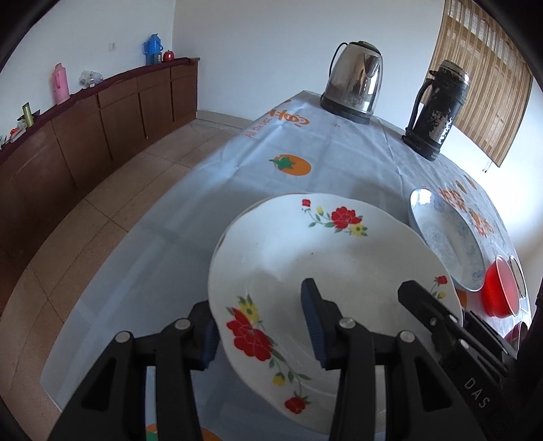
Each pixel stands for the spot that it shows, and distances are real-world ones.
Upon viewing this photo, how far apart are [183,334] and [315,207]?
0.448 feet

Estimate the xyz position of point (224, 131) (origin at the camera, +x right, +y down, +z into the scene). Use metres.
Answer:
(-0.431, -1.066, 1.993)

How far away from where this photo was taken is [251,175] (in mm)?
245

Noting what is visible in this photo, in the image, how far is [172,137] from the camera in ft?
5.978

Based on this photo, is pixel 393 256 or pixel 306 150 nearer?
pixel 393 256

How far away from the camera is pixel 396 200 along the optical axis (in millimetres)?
271

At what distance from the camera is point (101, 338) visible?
0.107 meters

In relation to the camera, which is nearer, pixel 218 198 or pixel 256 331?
pixel 256 331

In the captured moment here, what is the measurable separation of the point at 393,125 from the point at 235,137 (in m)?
0.642

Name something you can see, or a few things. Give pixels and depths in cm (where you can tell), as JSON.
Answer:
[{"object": "blue-patterned plate", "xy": [448, 241]}, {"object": "steel kettle", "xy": [355, 87], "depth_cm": 42.0}, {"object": "red bowl", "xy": [499, 293]}, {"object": "flowered plate", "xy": [326, 271], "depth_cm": 15.6}, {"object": "dark flask", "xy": [438, 110]}, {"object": "table", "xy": [238, 190], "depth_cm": 22.6}]

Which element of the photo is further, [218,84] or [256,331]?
[218,84]

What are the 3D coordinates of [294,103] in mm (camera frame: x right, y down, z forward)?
(77, -348, 480)

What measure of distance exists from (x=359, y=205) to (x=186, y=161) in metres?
1.710

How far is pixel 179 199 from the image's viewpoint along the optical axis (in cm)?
20.5

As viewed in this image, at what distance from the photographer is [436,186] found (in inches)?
13.60

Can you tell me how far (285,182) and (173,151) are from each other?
70.84 inches

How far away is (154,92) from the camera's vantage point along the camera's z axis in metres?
1.372

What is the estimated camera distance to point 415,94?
3.580 ft
